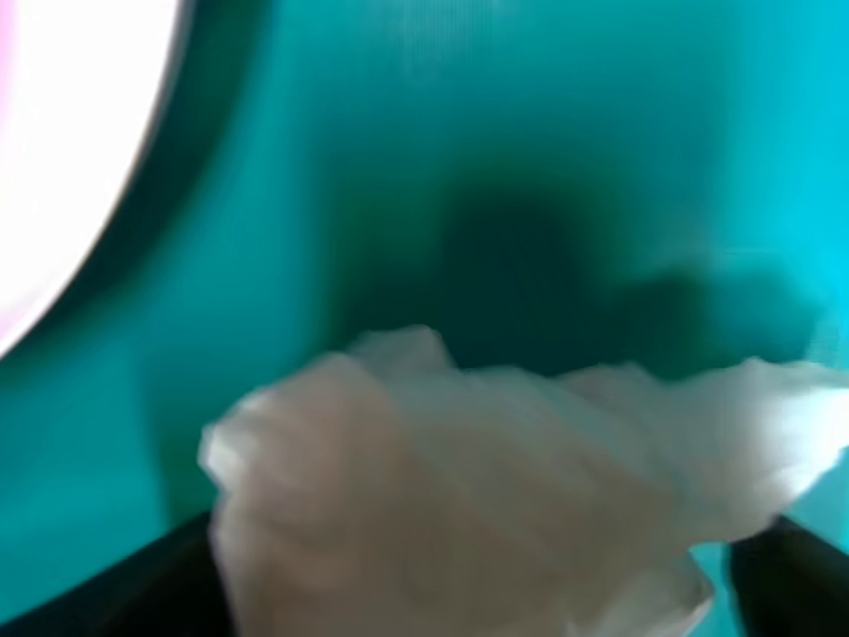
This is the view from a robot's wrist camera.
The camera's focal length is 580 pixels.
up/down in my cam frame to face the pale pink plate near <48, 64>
up
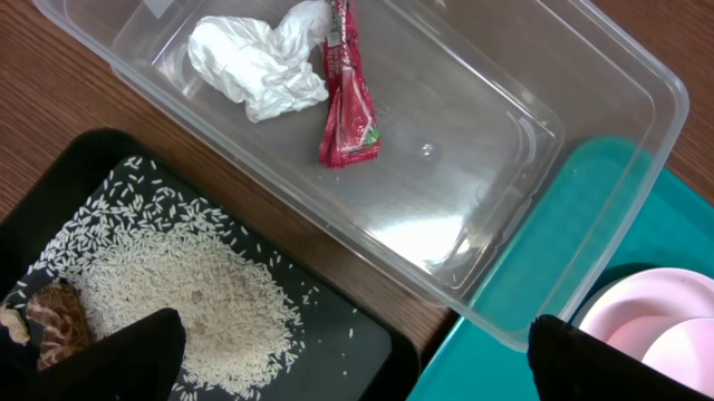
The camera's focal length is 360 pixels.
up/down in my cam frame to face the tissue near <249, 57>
up
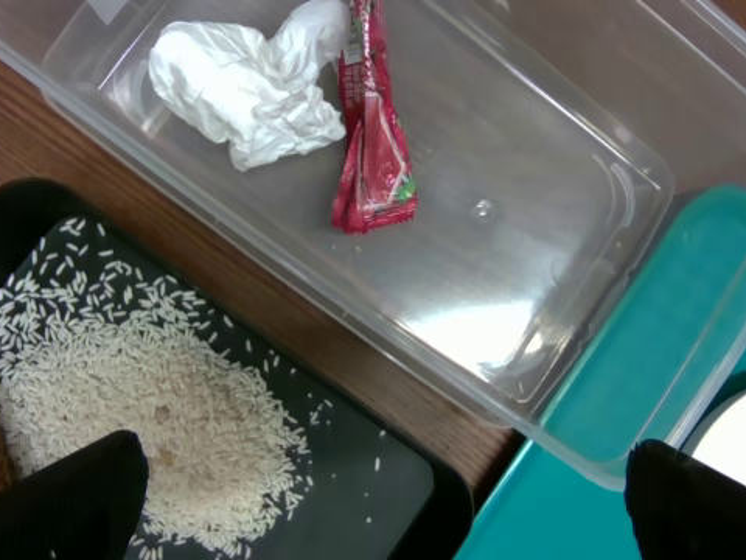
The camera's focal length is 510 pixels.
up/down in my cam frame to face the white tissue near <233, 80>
up
